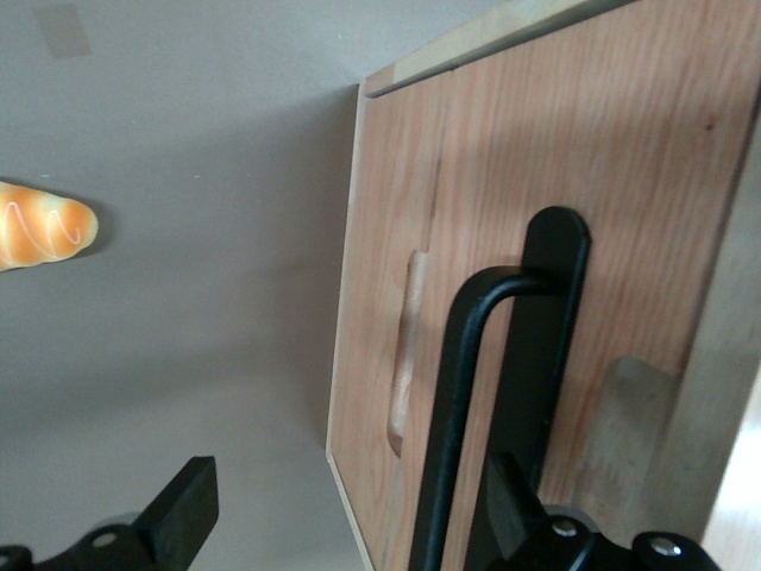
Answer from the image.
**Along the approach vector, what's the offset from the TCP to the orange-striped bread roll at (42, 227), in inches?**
Around 5.8 inches.

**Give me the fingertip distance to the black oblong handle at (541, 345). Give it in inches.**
Around 2.9 inches.

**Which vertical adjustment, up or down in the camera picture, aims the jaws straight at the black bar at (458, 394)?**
Up.

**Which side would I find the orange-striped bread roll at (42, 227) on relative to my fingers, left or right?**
Left.

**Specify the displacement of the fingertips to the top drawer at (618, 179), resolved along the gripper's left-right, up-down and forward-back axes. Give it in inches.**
Right 3.0 inches, up 3.5 inches and back 0.9 inches.

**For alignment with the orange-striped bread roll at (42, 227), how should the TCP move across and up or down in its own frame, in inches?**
Left 8.2 inches and up 2.8 inches.

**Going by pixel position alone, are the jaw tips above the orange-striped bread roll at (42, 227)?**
No.

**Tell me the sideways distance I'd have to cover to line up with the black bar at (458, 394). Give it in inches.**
Right 1.4 inches.

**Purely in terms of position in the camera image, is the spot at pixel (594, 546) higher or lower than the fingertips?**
Lower.

